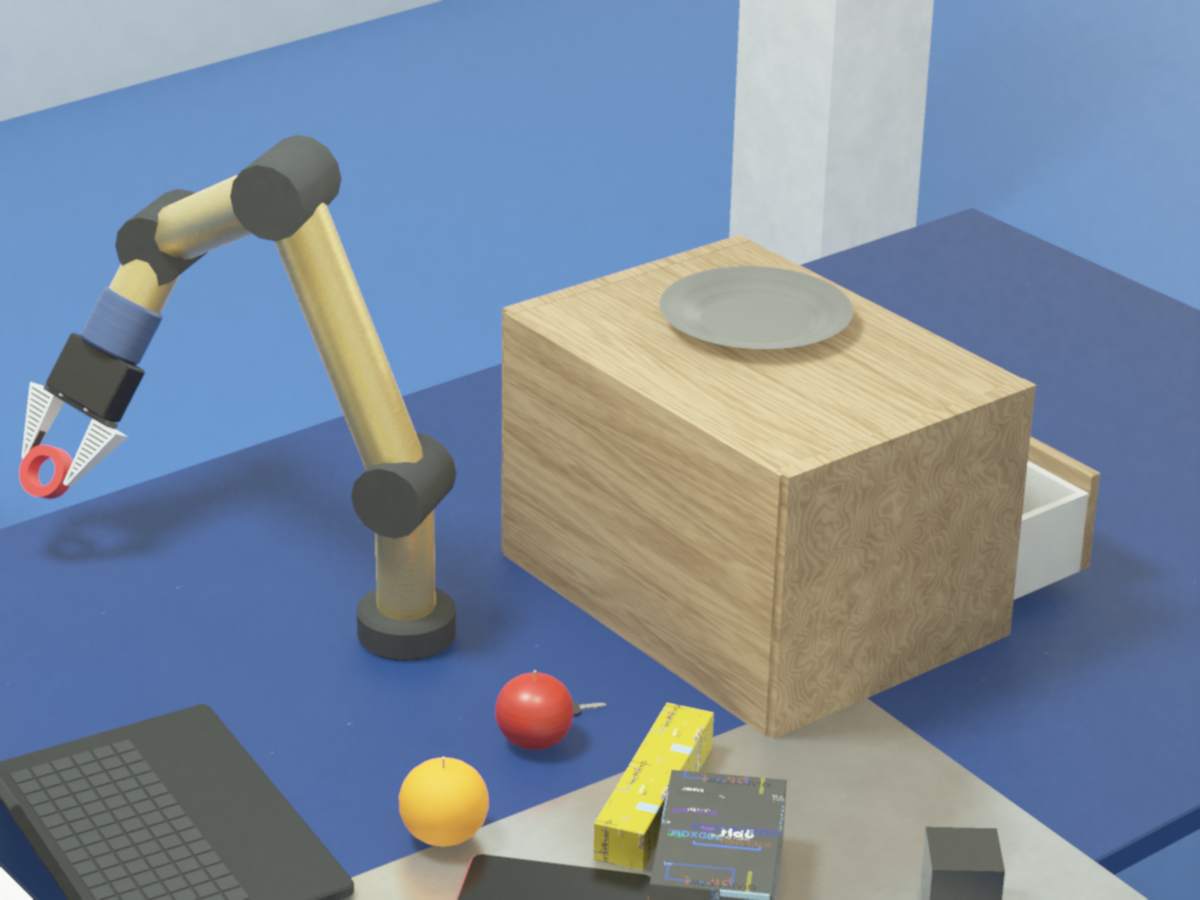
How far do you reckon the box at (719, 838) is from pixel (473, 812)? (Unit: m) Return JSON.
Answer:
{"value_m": 0.21}
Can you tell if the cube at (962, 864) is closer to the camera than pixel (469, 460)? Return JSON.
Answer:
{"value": true}
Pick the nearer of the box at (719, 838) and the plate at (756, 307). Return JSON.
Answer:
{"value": "box"}
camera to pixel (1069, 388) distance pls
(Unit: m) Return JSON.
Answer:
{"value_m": 3.19}
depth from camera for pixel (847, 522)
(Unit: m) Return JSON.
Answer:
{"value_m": 2.50}
